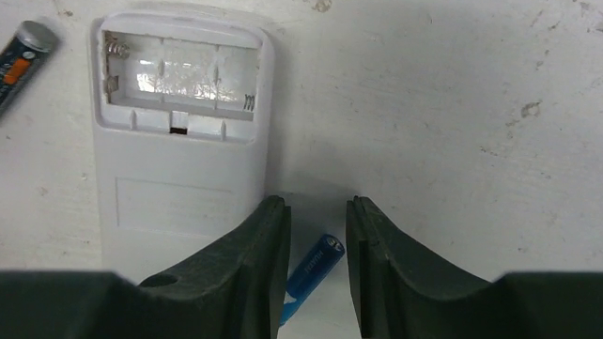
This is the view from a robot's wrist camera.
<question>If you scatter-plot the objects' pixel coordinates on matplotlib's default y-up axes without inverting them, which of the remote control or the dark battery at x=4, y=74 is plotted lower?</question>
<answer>The dark battery</answer>
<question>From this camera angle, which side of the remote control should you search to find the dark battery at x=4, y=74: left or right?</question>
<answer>Left</answer>
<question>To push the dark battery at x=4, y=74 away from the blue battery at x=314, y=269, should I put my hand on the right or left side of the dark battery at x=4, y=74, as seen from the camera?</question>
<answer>Right</answer>
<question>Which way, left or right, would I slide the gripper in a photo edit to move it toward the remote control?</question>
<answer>Left</answer>
